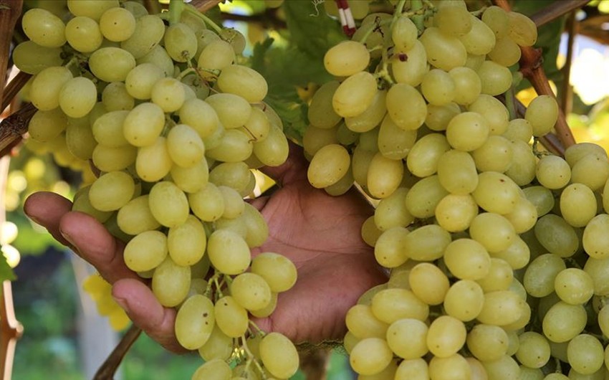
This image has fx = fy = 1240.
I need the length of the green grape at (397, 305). 2.5 cm
